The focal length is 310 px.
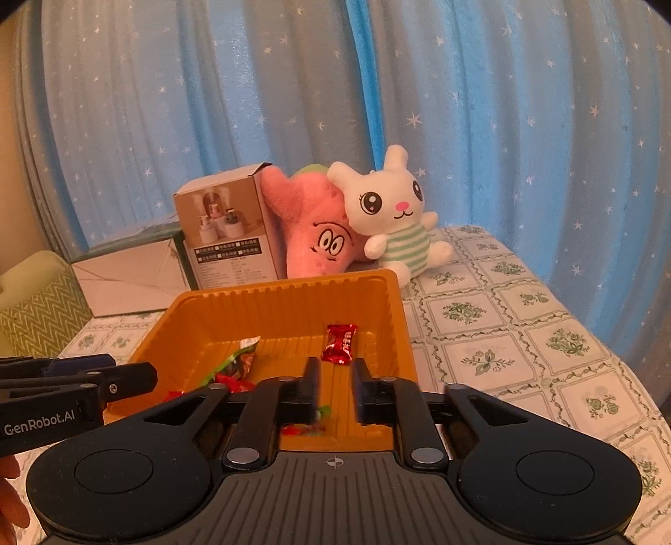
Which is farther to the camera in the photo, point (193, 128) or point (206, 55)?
point (193, 128)

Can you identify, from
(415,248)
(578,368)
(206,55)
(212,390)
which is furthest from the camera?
(206,55)

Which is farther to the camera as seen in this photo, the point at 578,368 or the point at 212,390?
the point at 578,368

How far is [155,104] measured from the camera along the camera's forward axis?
0.634 meters

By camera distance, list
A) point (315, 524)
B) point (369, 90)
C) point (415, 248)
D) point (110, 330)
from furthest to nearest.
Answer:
point (369, 90)
point (110, 330)
point (415, 248)
point (315, 524)

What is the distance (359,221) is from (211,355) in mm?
258

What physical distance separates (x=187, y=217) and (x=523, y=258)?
71.0 cm

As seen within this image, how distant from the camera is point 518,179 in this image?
22.23 inches

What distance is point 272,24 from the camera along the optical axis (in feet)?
1.620

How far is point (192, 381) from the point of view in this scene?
330 millimetres

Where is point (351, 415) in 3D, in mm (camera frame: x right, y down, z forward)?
(15, 112, 264)

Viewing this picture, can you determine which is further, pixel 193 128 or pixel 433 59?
pixel 193 128

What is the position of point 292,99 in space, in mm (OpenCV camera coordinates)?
(-90, -410, 581)

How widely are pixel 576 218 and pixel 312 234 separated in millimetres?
598

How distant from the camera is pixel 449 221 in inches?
23.46

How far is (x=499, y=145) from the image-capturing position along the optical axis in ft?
1.790

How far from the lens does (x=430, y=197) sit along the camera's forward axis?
0.579m

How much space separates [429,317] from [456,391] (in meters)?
0.296

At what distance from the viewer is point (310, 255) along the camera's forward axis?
42.6cm

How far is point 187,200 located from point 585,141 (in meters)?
0.771

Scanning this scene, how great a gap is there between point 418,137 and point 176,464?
607mm

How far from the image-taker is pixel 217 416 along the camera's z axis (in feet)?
0.246

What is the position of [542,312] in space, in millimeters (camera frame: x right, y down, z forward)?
(255, 28, 324)
